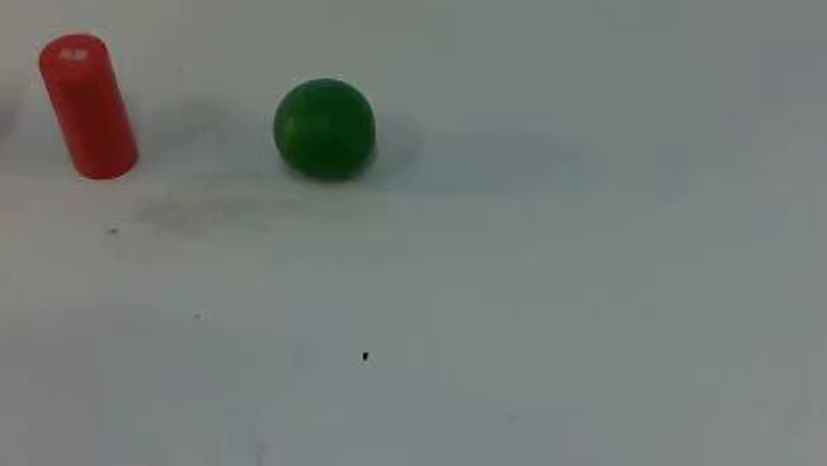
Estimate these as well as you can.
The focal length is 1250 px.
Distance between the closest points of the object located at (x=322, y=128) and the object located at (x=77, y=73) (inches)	2.5 in
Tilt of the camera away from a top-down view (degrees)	44°
